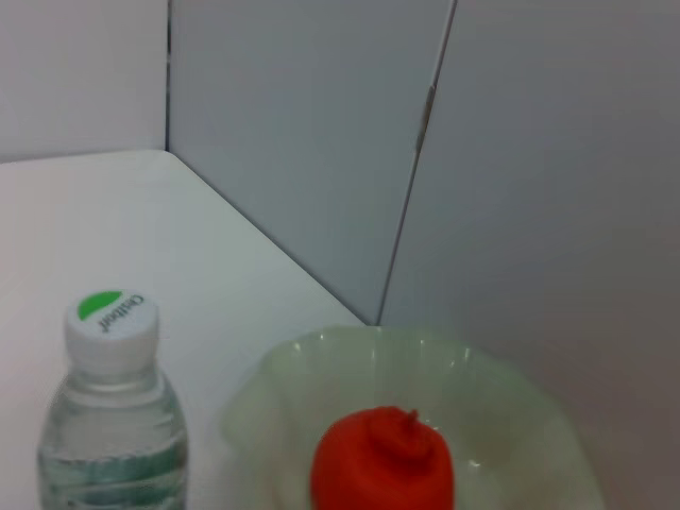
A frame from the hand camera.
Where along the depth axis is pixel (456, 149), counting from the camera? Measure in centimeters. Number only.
43.3
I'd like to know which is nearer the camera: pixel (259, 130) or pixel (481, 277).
pixel (481, 277)
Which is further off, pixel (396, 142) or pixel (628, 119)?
pixel (396, 142)
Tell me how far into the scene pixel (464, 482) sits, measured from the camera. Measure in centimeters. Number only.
41.7
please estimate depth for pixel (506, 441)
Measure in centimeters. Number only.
42.1
